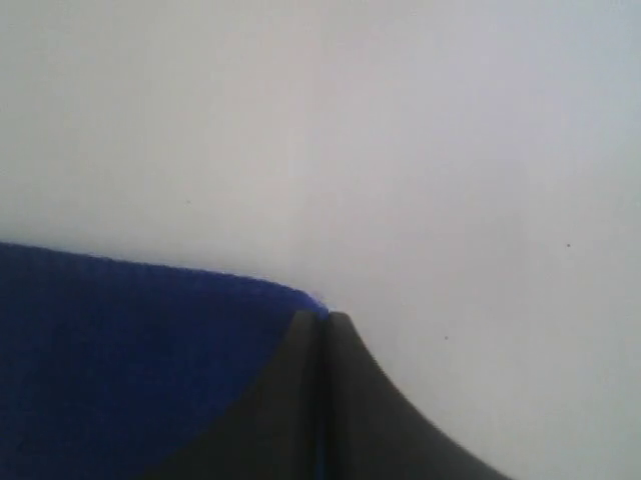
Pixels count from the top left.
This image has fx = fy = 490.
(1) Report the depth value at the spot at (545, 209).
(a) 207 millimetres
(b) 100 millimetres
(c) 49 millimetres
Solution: (a) 207 millimetres
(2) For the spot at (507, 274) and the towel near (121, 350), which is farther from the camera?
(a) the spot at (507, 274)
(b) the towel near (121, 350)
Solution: (a) the spot at (507, 274)
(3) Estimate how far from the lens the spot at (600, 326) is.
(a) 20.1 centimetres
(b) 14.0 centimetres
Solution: (a) 20.1 centimetres
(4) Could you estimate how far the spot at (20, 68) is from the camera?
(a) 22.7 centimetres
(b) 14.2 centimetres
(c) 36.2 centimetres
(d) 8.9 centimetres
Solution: (b) 14.2 centimetres
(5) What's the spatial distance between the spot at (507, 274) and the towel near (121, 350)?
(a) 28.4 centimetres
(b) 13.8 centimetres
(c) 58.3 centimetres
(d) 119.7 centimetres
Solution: (b) 13.8 centimetres
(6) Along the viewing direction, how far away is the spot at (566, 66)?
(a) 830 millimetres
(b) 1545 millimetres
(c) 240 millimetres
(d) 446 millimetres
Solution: (c) 240 millimetres
